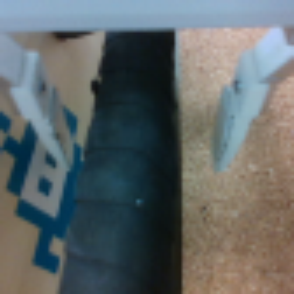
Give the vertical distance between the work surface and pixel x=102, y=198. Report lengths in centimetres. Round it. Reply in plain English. Relative to the work surface, the height of pixel x=102, y=198 is 16 cm.
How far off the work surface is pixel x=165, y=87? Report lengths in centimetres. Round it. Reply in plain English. Pixel x=165, y=87 is 14 cm above the work surface.
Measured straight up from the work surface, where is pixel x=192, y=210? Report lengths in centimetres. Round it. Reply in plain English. Relative to the work surface, the height of pixel x=192, y=210 is 0 cm.
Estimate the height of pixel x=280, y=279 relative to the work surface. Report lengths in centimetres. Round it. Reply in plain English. Relative to the work surface, the height of pixel x=280, y=279 is 0 cm.
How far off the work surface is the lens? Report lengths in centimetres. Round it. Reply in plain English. The camera is 23 cm above the work surface.
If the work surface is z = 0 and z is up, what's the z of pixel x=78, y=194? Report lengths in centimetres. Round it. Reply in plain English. Measured up from the work surface, pixel x=78, y=194 is at 16 cm.
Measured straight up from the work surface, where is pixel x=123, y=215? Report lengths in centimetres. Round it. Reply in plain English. Relative to the work surface, the height of pixel x=123, y=215 is 15 cm.
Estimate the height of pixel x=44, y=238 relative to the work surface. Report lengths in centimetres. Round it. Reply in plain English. Relative to the work surface, the height of pixel x=44, y=238 is 11 cm.
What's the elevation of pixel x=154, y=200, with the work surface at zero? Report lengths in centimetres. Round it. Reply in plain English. Pixel x=154, y=200 is 15 cm above the work surface.
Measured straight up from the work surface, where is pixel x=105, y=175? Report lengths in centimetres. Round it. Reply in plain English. Relative to the work surface, the height of pixel x=105, y=175 is 16 cm.
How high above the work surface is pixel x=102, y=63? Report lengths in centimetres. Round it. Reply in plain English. Measured up from the work surface, pixel x=102, y=63 is at 16 cm.
